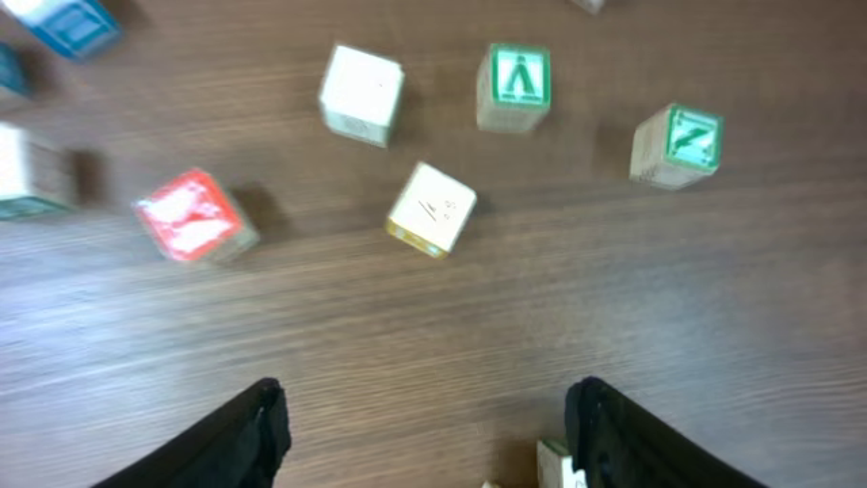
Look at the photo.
[request] With fingertips that can travel 300 mm in a straight line, would the gripper manage to reach the pale wooden cube at column 359, row 95? (Y/N)
[reply] Y
[request] i'm wondering: would 200 mm forward take the fingertips past the plain cube at column 435, row 204? (Y/N)
[reply] Y
[request] On the screen, which way vertically is the pale wooden cube at column 359, row 95 from the plain cube at column 435, row 204? Up or down?
[reply] up
